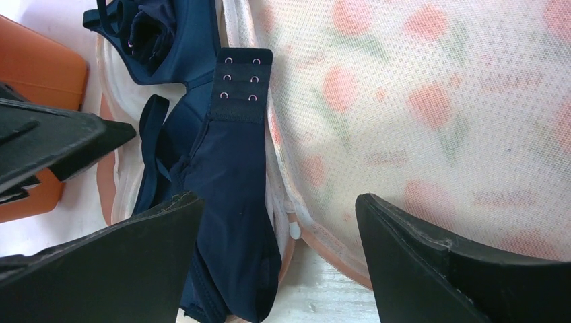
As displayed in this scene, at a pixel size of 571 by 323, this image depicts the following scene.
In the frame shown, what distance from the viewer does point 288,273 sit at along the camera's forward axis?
0.193 metres

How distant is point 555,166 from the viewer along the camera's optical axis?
12.2 centimetres

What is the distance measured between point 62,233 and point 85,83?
0.207m

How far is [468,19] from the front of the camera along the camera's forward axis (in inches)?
5.58

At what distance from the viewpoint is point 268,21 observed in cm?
21.2

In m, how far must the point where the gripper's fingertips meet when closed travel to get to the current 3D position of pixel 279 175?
0.042

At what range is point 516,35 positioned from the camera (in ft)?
0.430

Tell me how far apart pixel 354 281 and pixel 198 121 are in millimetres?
145

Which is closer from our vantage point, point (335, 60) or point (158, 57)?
point (335, 60)

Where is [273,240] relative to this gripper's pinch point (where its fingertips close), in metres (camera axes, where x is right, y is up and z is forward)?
(-0.003, -0.029, 0.025)

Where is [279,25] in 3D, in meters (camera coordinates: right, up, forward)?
(-0.002, 0.096, 0.206)

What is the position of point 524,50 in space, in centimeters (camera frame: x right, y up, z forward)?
(10.8, 5.0, 13.0)

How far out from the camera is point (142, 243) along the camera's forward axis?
8.9cm

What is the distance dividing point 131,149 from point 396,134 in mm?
233

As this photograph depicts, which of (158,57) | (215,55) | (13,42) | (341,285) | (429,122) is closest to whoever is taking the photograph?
(429,122)

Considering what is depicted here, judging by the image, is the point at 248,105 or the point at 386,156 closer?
the point at 386,156

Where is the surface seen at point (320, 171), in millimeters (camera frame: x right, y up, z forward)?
(23, -6, 183)

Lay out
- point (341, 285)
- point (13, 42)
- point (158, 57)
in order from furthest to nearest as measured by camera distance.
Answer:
point (13, 42) > point (158, 57) > point (341, 285)

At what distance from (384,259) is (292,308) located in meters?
0.105

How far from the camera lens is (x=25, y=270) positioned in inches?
1.94

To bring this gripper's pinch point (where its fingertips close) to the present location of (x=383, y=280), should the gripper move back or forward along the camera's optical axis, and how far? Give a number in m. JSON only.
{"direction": "back", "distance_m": 0.038}

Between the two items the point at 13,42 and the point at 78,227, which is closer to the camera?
the point at 13,42

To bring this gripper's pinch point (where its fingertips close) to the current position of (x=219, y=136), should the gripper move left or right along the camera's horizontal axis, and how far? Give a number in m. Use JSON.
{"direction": "left", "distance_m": 0.038}

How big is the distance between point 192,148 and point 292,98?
76 mm

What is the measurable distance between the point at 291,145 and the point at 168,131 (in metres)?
0.096

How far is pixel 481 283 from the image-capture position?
0.188 ft

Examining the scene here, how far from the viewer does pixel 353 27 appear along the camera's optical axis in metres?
0.175
